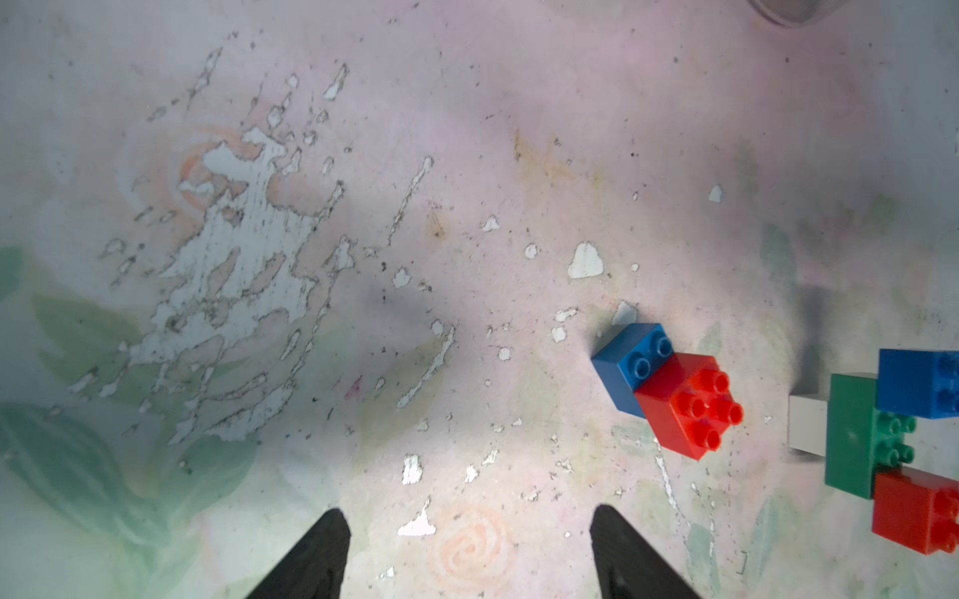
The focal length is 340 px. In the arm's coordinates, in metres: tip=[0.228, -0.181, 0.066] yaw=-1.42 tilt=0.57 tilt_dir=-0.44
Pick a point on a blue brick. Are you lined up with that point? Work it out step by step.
Blue brick: at (637, 352)
Spot straight below the gripper: (427, 443)
Gap right in the image ~ 0.097 m
Gap up in the image ~ 0.036 m
Image right, in the arm's axes = (cos(yaw), sin(yaw)) = (cos(-1.42), sin(-1.42)) = (0.150, -0.989)
Image up, in the arm's axes = (-sin(yaw), cos(yaw)) = (0.989, 0.150)
Move = gap right * image right + gap up * image up = 0.097 * (0.150, -0.989) + 0.036 * (0.989, 0.150) = (0.050, -0.091) m
New position = tip + move = (0.228, -0.181) + (0.050, -0.091) = (0.278, -0.272) m
Length of the move = sqrt(0.050**2 + (-0.091)**2) = 0.104 m
Lined up (within 0.02 m)? 0.104 >= 0.02, so no
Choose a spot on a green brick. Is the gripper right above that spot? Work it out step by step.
Green brick: at (867, 448)
Spot straight below the gripper: (427, 443)
Gap right in the image ~ 0.231 m
Gap up in the image ~ -0.014 m
Image right, in the arm's axes = (cos(yaw), sin(yaw)) = (cos(-1.42), sin(-1.42)) = (0.150, -0.989)
Image up, in the arm's axes = (-sin(yaw), cos(yaw)) = (0.989, 0.150)
Move = gap right * image right + gap up * image up = 0.231 * (0.150, -0.989) + (-0.014) * (0.989, 0.150) = (0.021, -0.231) m
New position = tip + move = (0.228, -0.181) + (0.021, -0.231) = (0.249, -0.412) m
Length of the move = sqrt(0.021**2 + (-0.231)**2) = 0.232 m
Lined up (within 0.02 m)? 0.232 >= 0.02, so no
